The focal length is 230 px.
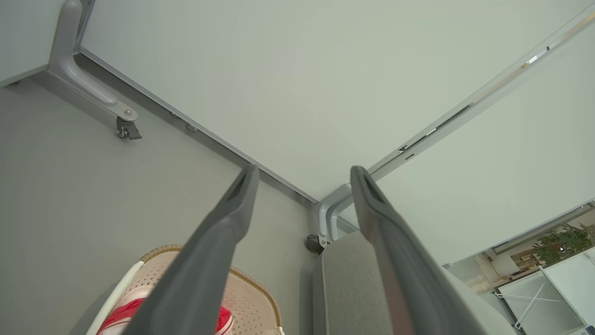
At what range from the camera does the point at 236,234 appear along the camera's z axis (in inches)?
3.13

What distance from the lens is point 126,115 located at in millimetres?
572

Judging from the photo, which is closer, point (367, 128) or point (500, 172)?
point (367, 128)

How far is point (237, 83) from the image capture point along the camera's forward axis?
65.9 centimetres

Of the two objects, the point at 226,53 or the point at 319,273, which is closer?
the point at 226,53

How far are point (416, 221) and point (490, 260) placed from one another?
15.337ft

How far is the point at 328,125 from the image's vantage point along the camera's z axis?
753mm

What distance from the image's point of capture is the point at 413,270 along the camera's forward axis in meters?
0.062

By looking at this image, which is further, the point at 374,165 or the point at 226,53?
the point at 374,165

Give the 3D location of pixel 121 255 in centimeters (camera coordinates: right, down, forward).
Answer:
(-36.2, 19.5, 45.2)

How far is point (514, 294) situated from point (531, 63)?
152.65 inches

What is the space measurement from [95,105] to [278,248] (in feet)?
2.248

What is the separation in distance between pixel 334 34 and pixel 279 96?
8.97 inches

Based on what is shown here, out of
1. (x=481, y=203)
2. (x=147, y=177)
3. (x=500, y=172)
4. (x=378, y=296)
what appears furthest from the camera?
(x=481, y=203)

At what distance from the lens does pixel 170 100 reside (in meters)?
0.685

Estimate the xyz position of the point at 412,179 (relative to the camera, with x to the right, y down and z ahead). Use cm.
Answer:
(46.6, 7.9, 91.5)

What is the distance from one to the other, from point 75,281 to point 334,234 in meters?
0.789

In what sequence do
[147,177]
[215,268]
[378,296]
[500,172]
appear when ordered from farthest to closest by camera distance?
[500,172]
[147,177]
[378,296]
[215,268]

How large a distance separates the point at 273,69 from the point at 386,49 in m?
0.314

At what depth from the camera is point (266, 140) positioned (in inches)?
30.83

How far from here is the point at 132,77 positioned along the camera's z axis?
63.9 centimetres

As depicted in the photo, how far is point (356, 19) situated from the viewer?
56.7 cm

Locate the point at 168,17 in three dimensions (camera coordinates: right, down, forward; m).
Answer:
(-0.322, -0.355, 0.550)
